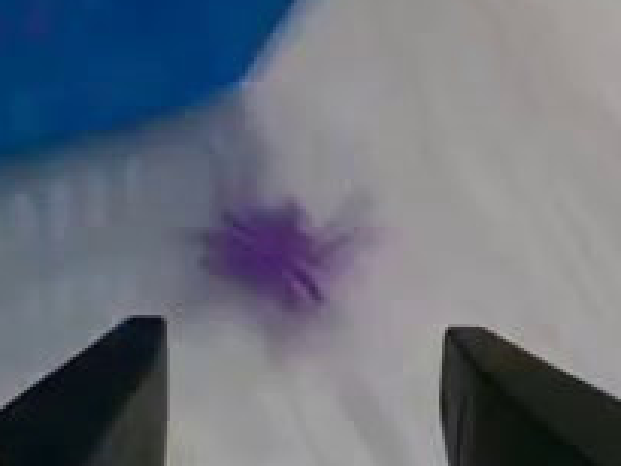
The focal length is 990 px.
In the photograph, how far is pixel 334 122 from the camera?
0.183m

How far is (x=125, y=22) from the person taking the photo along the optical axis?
0.135m

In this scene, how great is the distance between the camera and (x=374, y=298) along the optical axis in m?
0.165

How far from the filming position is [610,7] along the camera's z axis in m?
0.220

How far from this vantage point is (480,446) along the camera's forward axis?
94mm

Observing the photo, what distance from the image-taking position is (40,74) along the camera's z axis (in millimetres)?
137

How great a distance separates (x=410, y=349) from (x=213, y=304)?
0.108 ft

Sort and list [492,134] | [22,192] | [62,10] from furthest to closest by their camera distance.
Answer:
[492,134] → [22,192] → [62,10]

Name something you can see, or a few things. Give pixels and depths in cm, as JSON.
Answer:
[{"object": "purple trinket", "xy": [286, 246], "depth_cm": 16.6}]

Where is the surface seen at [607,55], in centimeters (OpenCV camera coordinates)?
(6.2, -3.8, 21.2)

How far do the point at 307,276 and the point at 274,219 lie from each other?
0.012m

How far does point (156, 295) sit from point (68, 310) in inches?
0.55

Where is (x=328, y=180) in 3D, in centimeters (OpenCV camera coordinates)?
(0.3, -1.0, 17.6)

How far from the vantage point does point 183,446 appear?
0.472 ft

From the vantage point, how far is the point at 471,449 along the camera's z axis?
0.097 metres

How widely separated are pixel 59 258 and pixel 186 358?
26 mm

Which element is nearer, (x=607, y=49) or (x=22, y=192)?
(x=22, y=192)

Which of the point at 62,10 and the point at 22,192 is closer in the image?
the point at 62,10
